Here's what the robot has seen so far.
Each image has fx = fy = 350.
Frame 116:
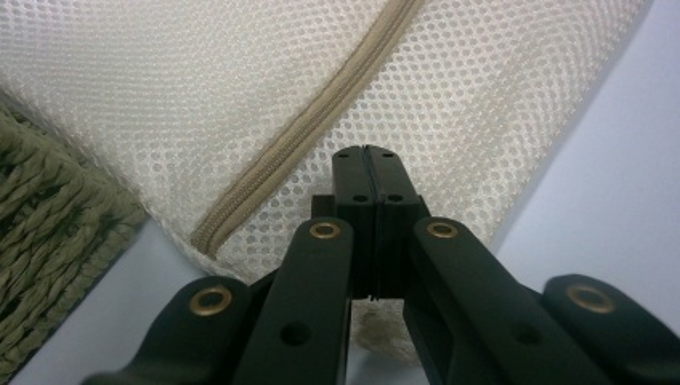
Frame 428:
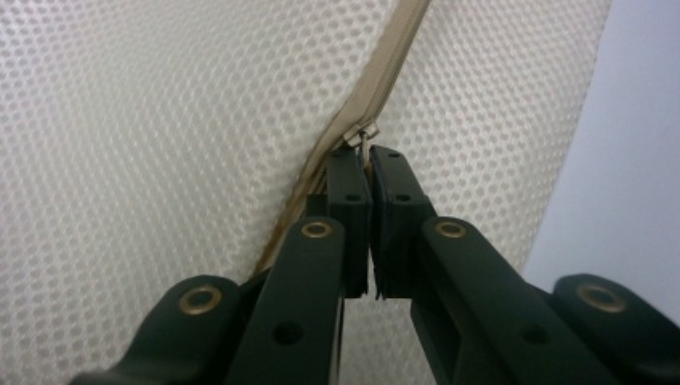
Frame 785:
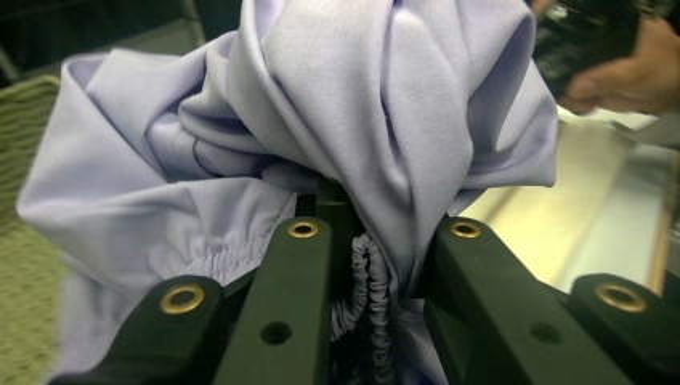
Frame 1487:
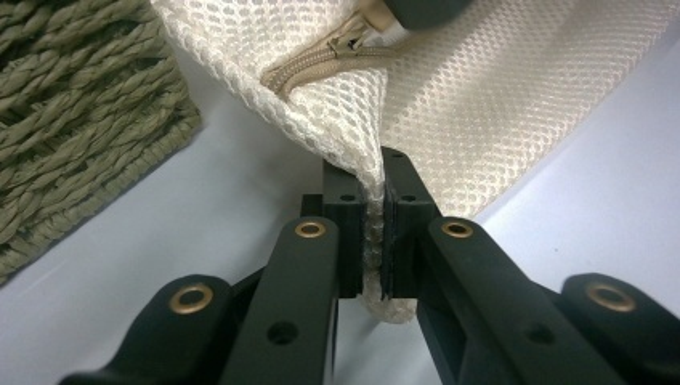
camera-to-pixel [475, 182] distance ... 11 centimetres.
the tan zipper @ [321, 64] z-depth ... 8 centimetres.
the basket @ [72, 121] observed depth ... 8 centimetres.
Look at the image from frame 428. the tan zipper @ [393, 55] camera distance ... 11 centimetres.
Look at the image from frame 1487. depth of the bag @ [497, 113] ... 12 centimetres.
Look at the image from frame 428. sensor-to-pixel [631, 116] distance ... 15 centimetres.
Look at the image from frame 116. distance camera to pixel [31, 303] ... 9 centimetres.
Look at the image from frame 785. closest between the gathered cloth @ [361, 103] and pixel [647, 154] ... The gathered cloth @ [361, 103].
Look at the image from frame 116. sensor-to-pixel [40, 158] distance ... 7 centimetres.
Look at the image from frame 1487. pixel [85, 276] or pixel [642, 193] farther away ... Pixel [642, 193].
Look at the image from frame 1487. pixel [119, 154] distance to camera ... 10 centimetres.
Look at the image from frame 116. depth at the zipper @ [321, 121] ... 11 centimetres.
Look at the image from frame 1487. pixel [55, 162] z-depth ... 8 centimetres.
